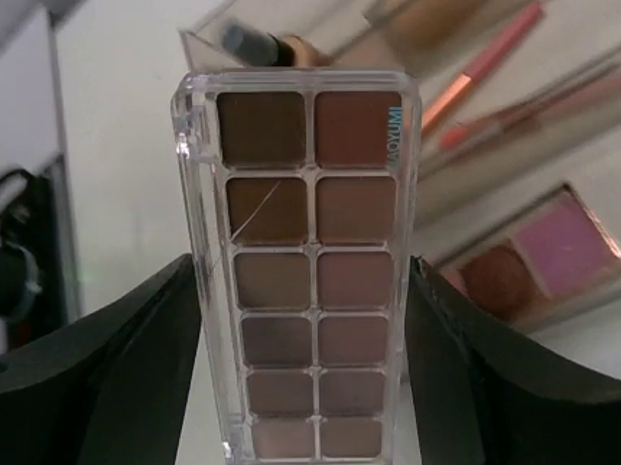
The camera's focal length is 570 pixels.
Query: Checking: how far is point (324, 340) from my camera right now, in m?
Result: 0.142
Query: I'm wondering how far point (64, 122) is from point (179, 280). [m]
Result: 0.490
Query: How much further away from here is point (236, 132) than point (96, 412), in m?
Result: 0.039
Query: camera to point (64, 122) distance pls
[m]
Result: 0.551
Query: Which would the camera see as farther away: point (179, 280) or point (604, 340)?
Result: point (604, 340)
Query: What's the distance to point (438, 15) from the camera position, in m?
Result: 0.278
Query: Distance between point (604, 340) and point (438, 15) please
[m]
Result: 0.173
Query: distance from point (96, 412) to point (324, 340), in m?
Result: 0.071
